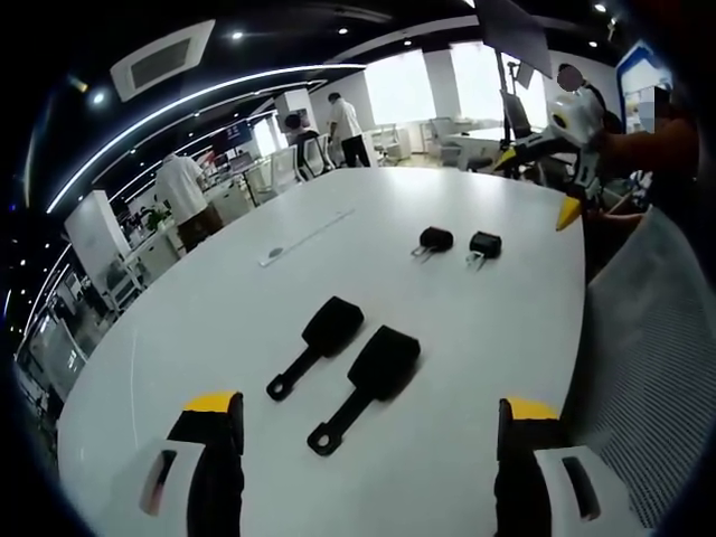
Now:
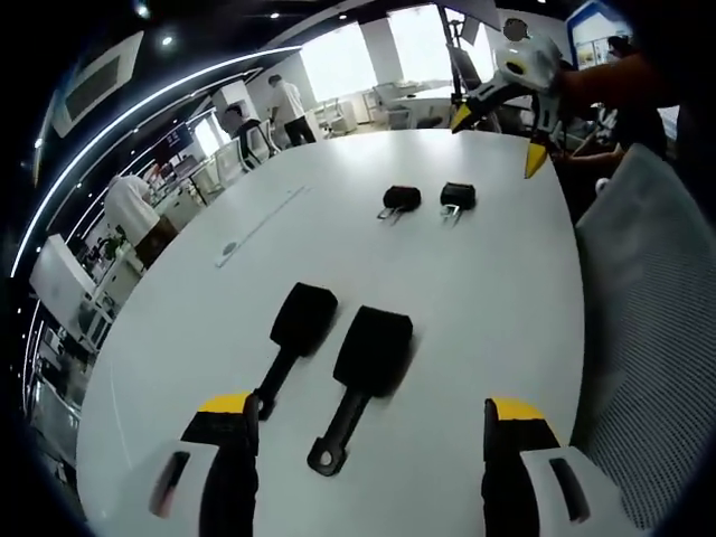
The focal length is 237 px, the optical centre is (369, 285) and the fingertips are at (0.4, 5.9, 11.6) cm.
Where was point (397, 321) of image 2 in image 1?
[408, 342]
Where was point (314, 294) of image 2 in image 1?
[346, 308]
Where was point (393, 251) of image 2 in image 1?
[419, 284]
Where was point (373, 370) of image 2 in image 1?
[380, 378]
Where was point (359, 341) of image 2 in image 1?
[374, 353]
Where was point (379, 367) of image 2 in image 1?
[385, 376]
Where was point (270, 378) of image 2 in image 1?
[293, 368]
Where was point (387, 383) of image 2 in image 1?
[390, 390]
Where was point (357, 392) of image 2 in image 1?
[363, 393]
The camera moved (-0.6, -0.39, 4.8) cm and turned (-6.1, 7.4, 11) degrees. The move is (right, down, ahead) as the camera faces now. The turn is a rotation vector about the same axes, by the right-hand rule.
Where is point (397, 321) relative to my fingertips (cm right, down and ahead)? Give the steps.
In image 1: (408, 342)
Lens distortion: too large to triangulate
Depth by eye ≈ 19.9 cm
Right of the camera = (x - centre x) * depth / focal length = (397 - 369) * 19.9 / 237 = 2.4 cm
Down from the camera = (y - centre y) * depth / focal length = (321 - 285) * 19.9 / 237 = 3.0 cm
Offset = (right, down, depth) - fingertips = (2.4, 3.0, 19.9) - (0.4, 5.9, 11.6) = (2.0, -2.9, 8.3) cm
Between the fingers? no
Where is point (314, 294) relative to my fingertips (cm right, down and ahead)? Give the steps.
In image 1: (346, 308)
Lens distortion: small
With the camera's turn undone = (346, 308) rotated by (6.1, -7.4, -11) degrees = (317, 290)
Parallax in y = 290 - 294 = -4 px, too small to triangulate
Depth by eye ≈ 24.6 cm
Right of the camera = (x - centre x) * depth / focal length = (314 - 369) * 24.6 / 237 = -5.7 cm
Down from the camera = (y - centre y) * depth / focal length = (294 - 285) * 24.6 / 237 = 0.9 cm
Offset = (right, down, depth) - fingertips = (-5.7, 0.9, 24.6) - (0.4, 5.9, 11.6) = (-6.1, -5.0, 13.0) cm
Between the fingers? no
